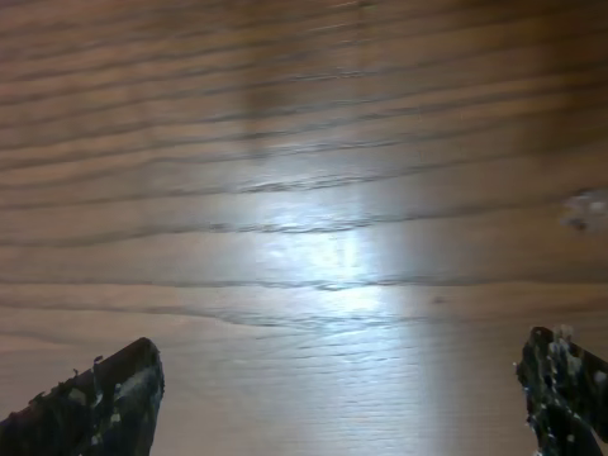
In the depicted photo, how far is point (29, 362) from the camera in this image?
0.20 meters

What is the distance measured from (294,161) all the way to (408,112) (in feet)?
0.12

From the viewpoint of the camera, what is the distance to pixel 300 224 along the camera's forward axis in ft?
0.47

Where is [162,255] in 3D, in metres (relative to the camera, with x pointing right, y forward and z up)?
(-0.052, 0.157, -0.010)

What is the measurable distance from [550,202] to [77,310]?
0.611 feet

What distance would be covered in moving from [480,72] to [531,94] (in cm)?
1.6

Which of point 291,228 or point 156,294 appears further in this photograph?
point 156,294

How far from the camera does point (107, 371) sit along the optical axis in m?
0.08

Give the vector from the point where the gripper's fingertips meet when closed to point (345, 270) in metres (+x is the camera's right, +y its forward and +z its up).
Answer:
(0.009, 0.056, 0.019)

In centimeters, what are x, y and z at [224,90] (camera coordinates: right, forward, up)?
(-2.3, 12.3, 4.1)

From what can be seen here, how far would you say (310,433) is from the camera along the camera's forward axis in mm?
204

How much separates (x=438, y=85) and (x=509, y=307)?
0.290 feet

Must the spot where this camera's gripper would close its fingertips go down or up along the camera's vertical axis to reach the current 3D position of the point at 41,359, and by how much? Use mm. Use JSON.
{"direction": "down", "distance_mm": 26}

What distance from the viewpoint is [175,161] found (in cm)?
13.7

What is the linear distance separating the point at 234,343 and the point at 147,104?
0.10 meters

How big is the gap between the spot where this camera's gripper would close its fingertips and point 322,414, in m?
0.11

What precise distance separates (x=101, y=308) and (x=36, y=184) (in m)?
0.06

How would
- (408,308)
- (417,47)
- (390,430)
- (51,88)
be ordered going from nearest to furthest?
(417,47), (51,88), (408,308), (390,430)

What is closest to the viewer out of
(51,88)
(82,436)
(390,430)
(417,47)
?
(82,436)

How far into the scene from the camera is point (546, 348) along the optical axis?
0.275ft

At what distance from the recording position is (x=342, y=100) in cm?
11.9

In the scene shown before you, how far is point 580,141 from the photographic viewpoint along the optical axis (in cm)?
11.6

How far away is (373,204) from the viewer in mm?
135

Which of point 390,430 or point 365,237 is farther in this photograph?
point 390,430

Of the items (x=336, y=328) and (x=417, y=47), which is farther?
(x=336, y=328)

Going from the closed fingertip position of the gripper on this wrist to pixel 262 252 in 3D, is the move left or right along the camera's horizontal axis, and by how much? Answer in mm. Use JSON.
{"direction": "left", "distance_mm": 21}

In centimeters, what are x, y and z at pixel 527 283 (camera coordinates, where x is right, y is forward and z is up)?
(8.1, 14.3, -2.0)
